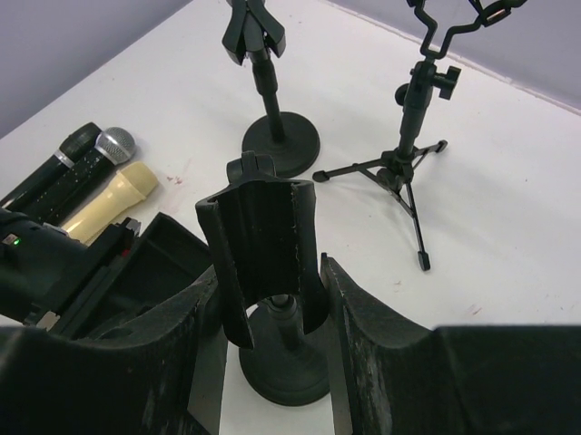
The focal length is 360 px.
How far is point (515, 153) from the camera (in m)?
0.460
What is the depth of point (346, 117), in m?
0.520
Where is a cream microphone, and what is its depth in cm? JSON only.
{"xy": [133, 181], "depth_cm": 45.9}
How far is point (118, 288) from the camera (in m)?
0.195
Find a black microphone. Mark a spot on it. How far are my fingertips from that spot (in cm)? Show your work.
Where the fingertips would meet: at (278, 266), depth ≈ 14.9 cm
Black microphone: at (113, 149), depth ≈ 49.4 cm
Forward = object depth − fingertip depth = 49.4 − 14.9 = 34.5 cm
Right of the fingertips ≈ -24.4 cm
Down from the fingertips ≈ -11.8 cm
Distance = √(forward² + right² + down²) = √(34.5² + (-24.4)² + (-11.8)²) = 43.9 cm
